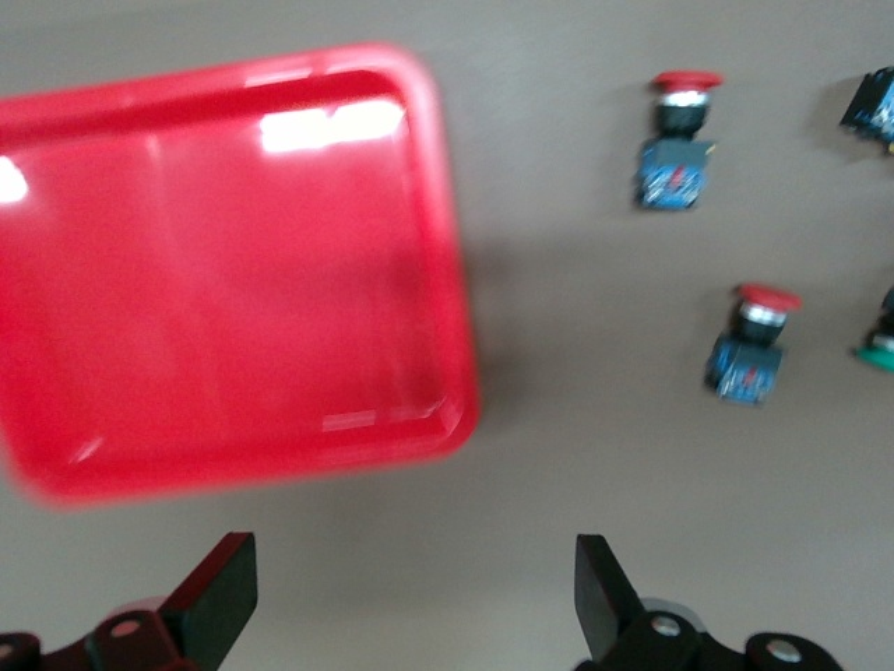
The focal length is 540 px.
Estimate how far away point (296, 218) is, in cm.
35.8
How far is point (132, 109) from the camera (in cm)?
31.9
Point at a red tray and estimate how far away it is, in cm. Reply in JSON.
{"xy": [233, 297], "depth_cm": 37.2}
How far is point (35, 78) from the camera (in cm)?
33.2
